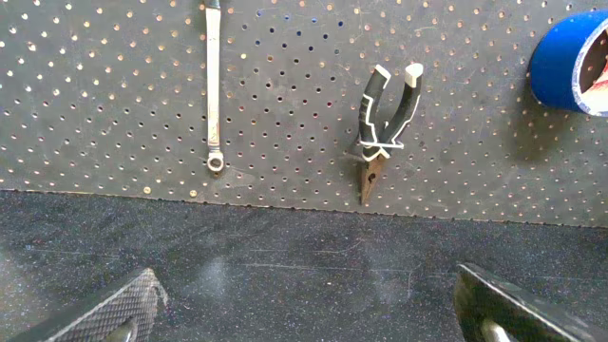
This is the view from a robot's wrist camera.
Guess how far point x=296, y=253 is from the lens.
(A) 46.4 cm (B) 31.7 cm
Answer:
B
How much distance lies between point x=227, y=92 and point x=237, y=203, point to point?
(A) 13.2 cm (B) 6.3 cm
Answer:
A
Estimate depth: point x=120, y=311.
(A) 27.6 cm (B) 4.0 cm (C) 14.4 cm (D) 7.6 cm
Answer:
D
How far away does point x=237, y=203 sit from the point where this was shot?
(A) 37.1 cm (B) 119.1 cm (C) 20.7 cm (D) 66.5 cm
Answer:
A
Does point x=112, y=221 sit beyond the 20 cm mark from the camera?
(A) No (B) Yes
Answer:
B
Does point x=381, y=30 lie beyond 10 cm of the camera?
(A) Yes (B) No
Answer:
A
